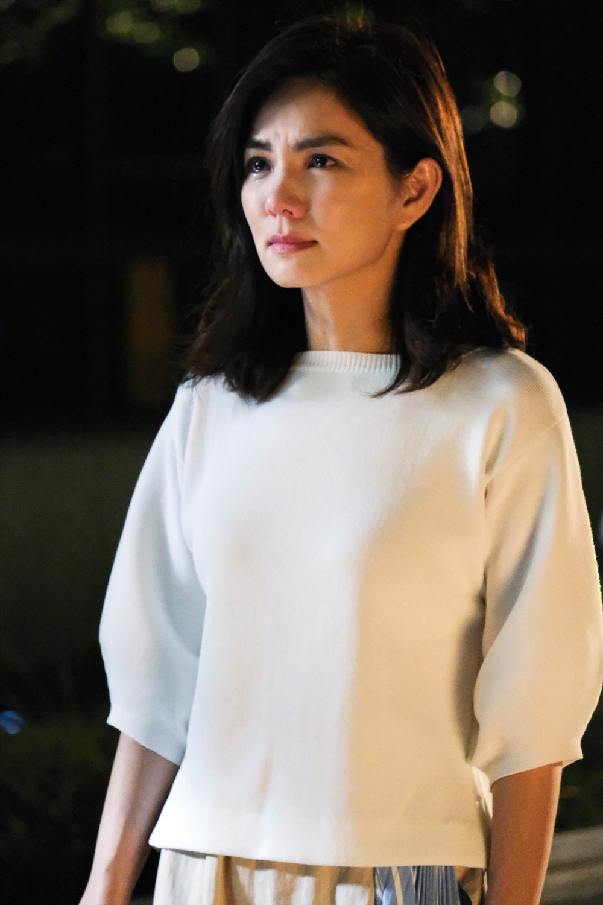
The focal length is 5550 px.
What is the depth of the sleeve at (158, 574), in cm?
495.0
